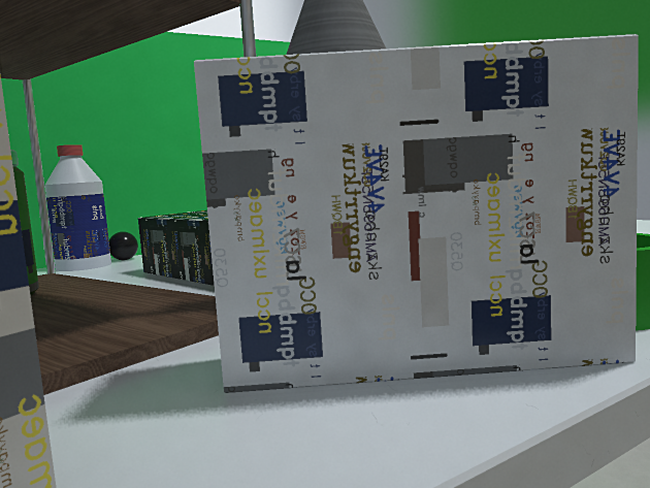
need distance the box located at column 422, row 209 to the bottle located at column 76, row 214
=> It comes to 56.3 centimetres.
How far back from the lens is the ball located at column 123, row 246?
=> Looks like 75.9 centimetres.
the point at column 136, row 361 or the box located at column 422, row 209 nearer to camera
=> It looks like the box located at column 422, row 209 is nearer.
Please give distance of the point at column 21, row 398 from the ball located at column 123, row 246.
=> Looks like 60.3 centimetres.
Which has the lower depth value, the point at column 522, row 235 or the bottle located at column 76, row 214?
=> That's the point at column 522, row 235.
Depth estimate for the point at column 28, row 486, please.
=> I'd estimate 18.6 centimetres.
